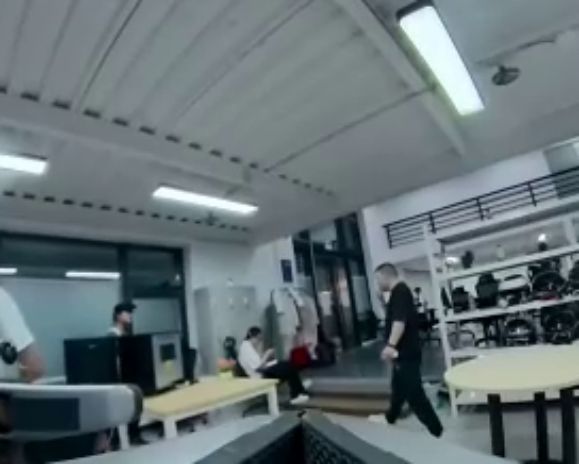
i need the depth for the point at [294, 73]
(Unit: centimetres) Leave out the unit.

218.2

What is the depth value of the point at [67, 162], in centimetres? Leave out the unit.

280.0

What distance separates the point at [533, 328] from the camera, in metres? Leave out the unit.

2.453

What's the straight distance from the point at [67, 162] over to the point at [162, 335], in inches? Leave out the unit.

77.3

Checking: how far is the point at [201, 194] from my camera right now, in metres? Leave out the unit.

3.154

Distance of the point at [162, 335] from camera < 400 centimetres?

yes

